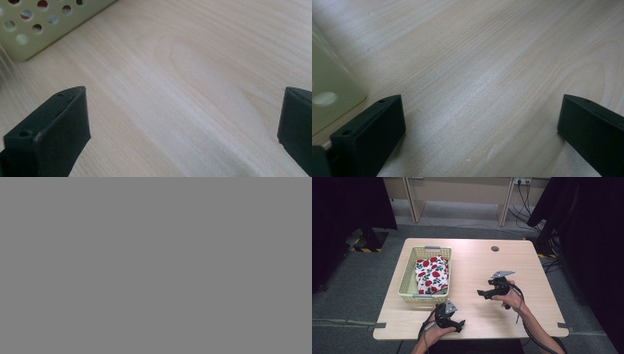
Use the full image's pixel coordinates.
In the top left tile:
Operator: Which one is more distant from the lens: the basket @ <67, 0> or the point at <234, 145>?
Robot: basket @ <67, 0>
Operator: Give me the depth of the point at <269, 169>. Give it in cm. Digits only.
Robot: 13.6
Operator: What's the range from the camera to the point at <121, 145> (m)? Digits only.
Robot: 0.159
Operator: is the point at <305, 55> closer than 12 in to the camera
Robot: Yes
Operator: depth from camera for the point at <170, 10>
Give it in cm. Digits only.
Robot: 22.1
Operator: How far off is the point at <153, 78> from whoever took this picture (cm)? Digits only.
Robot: 18.3
